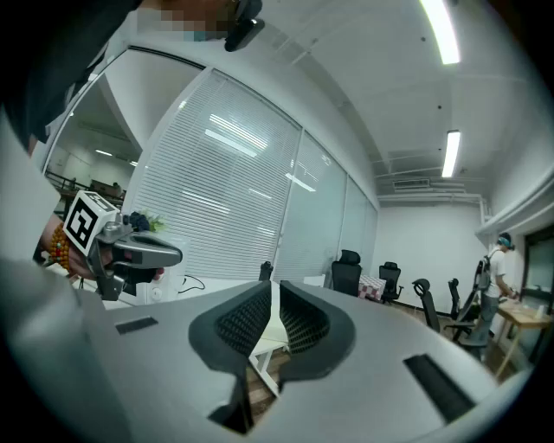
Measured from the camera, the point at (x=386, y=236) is 9 feet away.
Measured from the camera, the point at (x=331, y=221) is 5 feet away.
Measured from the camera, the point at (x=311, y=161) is 5 feet away.
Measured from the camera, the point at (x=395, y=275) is 7 feet away.
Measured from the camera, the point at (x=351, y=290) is 5 feet away.
